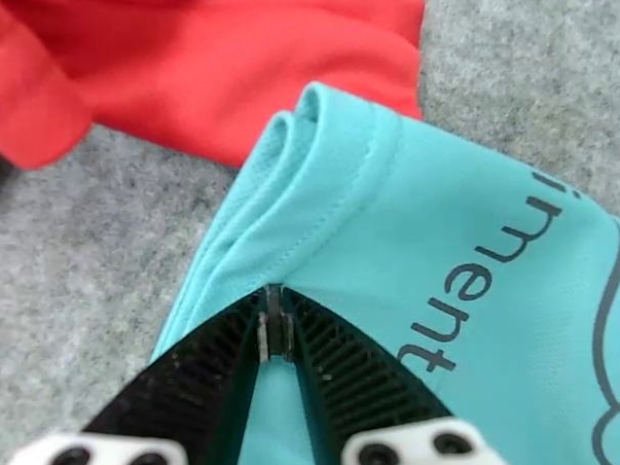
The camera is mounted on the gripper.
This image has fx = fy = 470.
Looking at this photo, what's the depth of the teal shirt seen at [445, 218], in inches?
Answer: 4.7 inches
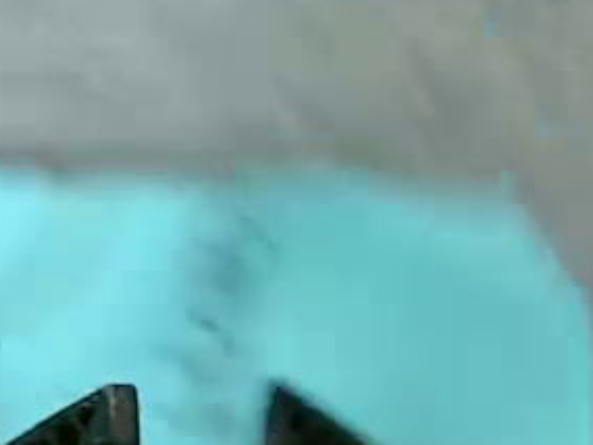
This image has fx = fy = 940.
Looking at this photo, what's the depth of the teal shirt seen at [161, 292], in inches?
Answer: 8.2 inches
